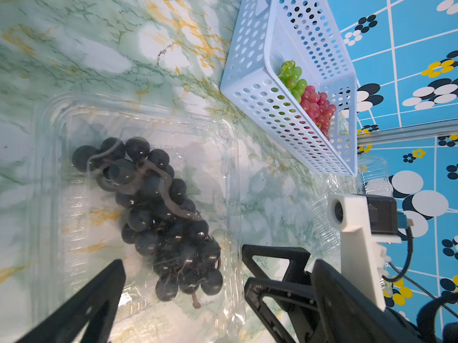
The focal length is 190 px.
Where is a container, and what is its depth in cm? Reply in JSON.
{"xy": [78, 218], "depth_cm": 14.8}
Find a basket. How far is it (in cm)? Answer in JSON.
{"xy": [284, 30], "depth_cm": 39.0}
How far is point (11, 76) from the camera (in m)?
0.13
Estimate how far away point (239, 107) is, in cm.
27.8
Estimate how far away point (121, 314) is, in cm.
16.3
